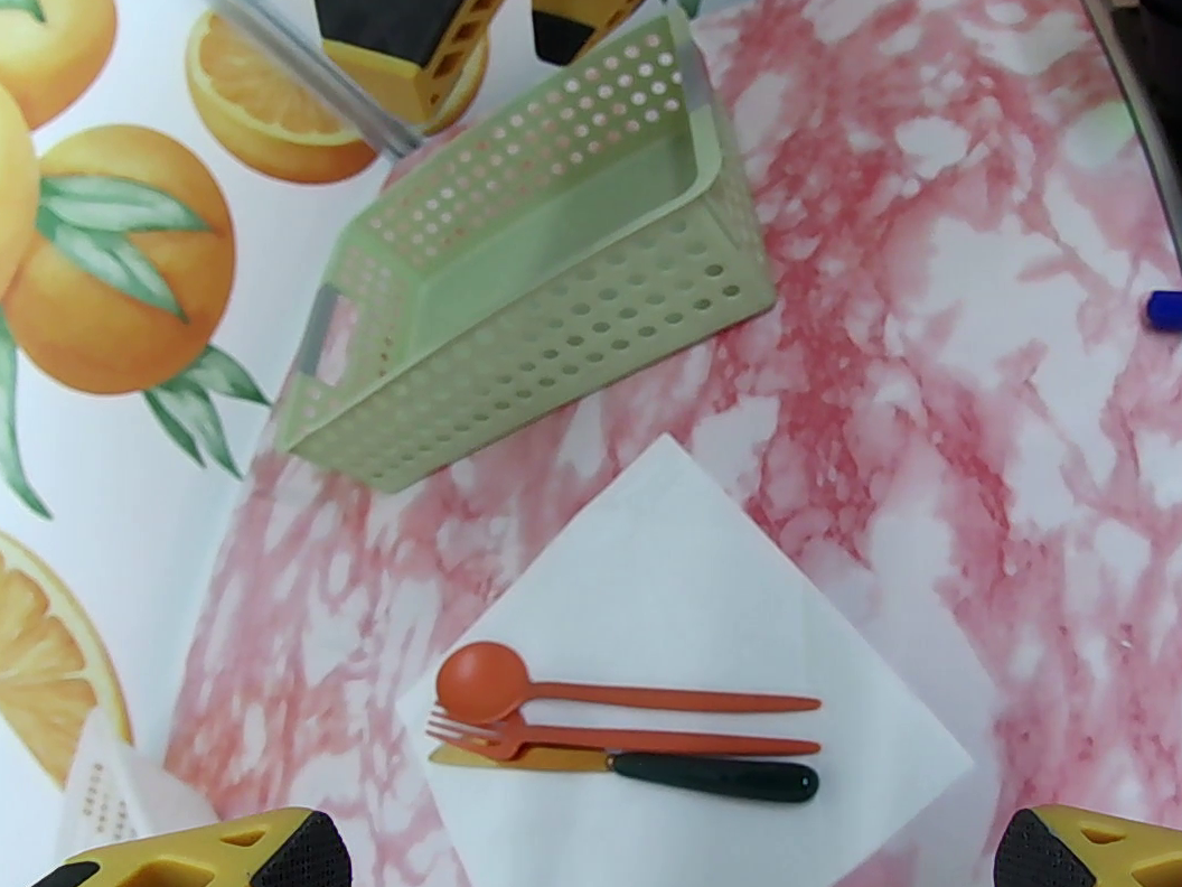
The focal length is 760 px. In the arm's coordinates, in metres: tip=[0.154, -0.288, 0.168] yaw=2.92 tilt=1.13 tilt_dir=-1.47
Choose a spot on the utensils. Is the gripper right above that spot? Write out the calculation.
Utensils: at (628, 738)
Going straight down, the gripper lands at: (920, 859)
Offset right in the image ≈ -0.104 m
Offset up in the image ≈ 0.058 m
Image right, in the arm's axes = (cos(yaw), sin(yaw)) = (cos(2.92), sin(2.92)) = (-0.976, 0.220)
Image up, in the arm's axes = (-sin(yaw), cos(yaw)) = (-0.220, -0.976)
Move = offset right * image right + offset up * image up = -0.104 * (-0.976, 0.220) + 0.058 * (-0.220, -0.976) = (0.089, -0.079) m
Target = tip + move = (0.154, -0.288) + (0.089, -0.079) = (0.243, -0.367) m
Distance to move = sqrt(0.089^2 + (-0.079)^2) = 0.119 m
Lined up (within 0.02 m)? 0.119 >= 0.02, so no
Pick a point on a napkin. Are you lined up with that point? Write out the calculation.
Napkin: at (686, 585)
Going straight down, the gripper lands at: (920, 859)
Offset right in the image ≈ -0.079 m
Offset up in the image ≈ 0.119 m
Image right, in the arm's axes = (cos(yaw), sin(yaw)) = (cos(2.92), sin(2.92)) = (-0.976, 0.220)
Image up, in the arm's axes = (-sin(yaw), cos(yaw)) = (-0.220, -0.976)
Move = offset right * image right + offset up * image up = -0.079 * (-0.976, 0.220) + 0.119 * (-0.220, -0.976) = (0.051, -0.134) m
Target = tip + move = (0.154, -0.288) + (0.051, -0.134) = (0.205, -0.422) m
Distance to move = sqrt(0.051^2 + (-0.134)^2) = 0.143 m
Lined up (within 0.02 m)? 0.143 >= 0.02, so no
